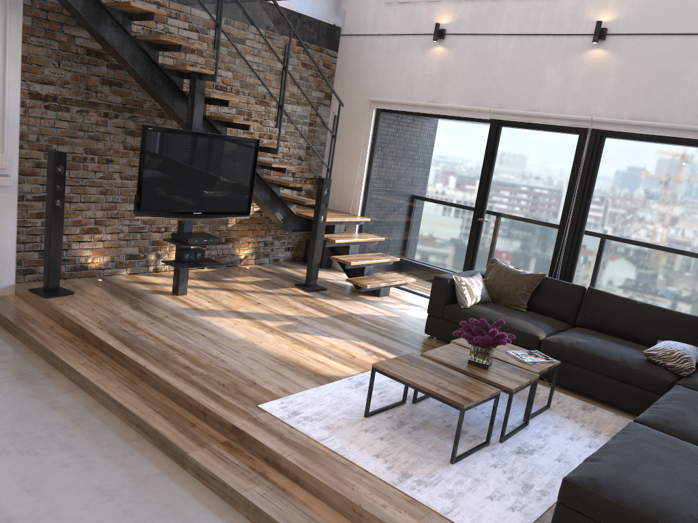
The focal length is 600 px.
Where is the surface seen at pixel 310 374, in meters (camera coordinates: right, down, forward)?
(-0.27, 0.73, 4.23)

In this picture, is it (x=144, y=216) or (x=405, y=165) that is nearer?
(x=144, y=216)

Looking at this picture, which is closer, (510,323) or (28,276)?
(510,323)

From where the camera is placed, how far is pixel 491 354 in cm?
380

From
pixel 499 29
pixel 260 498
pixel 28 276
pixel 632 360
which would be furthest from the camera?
pixel 499 29

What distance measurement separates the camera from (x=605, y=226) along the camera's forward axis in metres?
5.62

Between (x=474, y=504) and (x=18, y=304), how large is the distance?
13.4ft

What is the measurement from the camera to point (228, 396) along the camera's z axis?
3.71 metres

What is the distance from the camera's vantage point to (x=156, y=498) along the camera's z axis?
9.70 ft

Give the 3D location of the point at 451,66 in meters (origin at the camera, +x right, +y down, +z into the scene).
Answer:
(1.10, -2.19, 6.46)

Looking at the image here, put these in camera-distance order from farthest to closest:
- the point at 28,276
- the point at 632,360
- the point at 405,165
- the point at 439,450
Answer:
the point at 405,165 > the point at 28,276 > the point at 632,360 > the point at 439,450

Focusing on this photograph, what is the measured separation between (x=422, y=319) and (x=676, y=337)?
2238 mm

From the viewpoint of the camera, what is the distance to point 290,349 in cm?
468

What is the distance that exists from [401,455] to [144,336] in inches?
88.1

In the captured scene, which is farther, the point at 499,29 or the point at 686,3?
the point at 499,29

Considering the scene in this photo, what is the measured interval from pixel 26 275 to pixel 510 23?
16.9 ft

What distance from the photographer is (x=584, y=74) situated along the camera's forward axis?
219 inches

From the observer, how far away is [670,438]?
3.16 meters

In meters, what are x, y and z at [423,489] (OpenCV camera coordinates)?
(0.37, 1.09, 3.00)

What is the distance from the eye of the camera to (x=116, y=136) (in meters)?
5.64

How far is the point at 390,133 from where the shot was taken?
7.13 metres

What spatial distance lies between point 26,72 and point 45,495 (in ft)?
11.8

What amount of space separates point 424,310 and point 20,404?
12.9 ft
